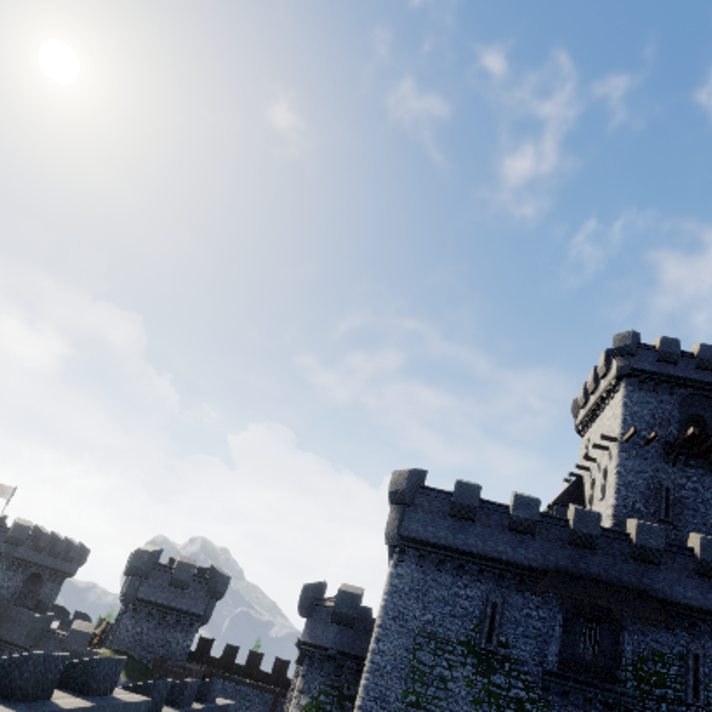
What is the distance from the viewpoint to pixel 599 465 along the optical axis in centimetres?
3769

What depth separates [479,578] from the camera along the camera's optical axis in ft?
84.6

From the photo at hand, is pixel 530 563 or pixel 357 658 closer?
pixel 530 563

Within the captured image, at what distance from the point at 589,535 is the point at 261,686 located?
2567 centimetres

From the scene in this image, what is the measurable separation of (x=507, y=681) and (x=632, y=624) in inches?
260

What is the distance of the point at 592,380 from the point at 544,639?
2305 cm

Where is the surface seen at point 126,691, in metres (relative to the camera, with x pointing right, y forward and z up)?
(-6.77, 15.60, -10.03)

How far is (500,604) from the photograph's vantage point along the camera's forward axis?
25.1m

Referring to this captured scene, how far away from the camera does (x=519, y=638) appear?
24.4m

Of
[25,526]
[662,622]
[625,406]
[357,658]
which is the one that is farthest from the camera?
[25,526]

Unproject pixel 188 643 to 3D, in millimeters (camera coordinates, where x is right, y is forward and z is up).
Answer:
(-11751, 37577, -20561)

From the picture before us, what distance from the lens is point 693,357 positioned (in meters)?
36.9

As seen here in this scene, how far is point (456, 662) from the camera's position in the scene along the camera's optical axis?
78.8ft

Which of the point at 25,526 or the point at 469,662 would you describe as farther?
the point at 25,526

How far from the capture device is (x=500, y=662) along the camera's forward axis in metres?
23.9

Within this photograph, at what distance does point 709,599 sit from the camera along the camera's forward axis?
79.5 feet

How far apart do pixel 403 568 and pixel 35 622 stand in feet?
86.5

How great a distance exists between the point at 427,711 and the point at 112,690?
14.8 meters

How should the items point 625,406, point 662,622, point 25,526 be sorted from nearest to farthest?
point 662,622, point 625,406, point 25,526

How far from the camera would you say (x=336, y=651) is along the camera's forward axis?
93.5ft

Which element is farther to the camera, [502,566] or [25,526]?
[25,526]

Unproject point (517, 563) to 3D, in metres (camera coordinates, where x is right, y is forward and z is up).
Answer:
(7.97, 25.75, -10.27)

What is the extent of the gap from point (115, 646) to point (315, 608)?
595 inches
